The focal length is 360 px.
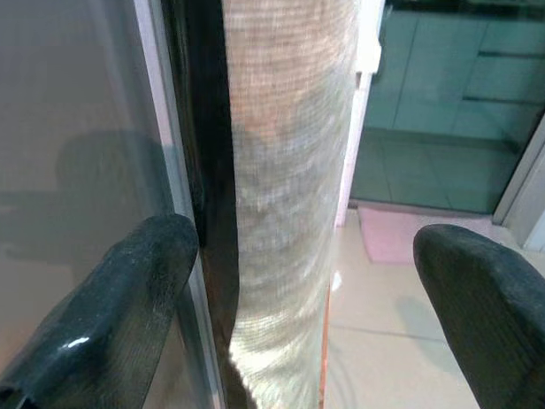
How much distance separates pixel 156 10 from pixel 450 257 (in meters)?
0.086

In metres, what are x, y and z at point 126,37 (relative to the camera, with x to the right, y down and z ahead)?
(-0.033, -0.038, 0.081)

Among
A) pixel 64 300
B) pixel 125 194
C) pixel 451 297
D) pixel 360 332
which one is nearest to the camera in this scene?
pixel 64 300

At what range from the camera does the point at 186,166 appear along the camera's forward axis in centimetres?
9.8

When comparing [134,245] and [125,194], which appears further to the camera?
[125,194]

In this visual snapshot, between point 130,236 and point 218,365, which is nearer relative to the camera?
point 130,236

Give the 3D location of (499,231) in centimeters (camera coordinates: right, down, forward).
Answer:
(74.5, 8.9, 117.1)

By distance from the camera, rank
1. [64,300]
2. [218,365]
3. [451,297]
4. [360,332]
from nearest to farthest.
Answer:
[64,300] < [451,297] < [218,365] < [360,332]

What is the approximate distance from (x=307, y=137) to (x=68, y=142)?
2.65 inches

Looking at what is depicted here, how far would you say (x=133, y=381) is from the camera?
0.066m

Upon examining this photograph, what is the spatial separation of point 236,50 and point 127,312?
56mm

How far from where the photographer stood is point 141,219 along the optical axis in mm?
107

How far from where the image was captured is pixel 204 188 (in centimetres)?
9.7

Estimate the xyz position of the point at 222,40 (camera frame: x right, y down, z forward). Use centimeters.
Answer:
(-1.1, -3.5, 7.6)

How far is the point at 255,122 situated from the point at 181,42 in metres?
0.023

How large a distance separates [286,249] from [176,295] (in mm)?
39

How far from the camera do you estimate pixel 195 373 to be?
146mm

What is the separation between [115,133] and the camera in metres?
0.103

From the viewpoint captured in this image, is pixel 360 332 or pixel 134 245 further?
pixel 360 332

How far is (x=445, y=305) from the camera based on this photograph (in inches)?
3.37

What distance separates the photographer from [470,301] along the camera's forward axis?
0.247 feet

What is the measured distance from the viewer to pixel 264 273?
0.376 ft

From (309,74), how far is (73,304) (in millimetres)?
68
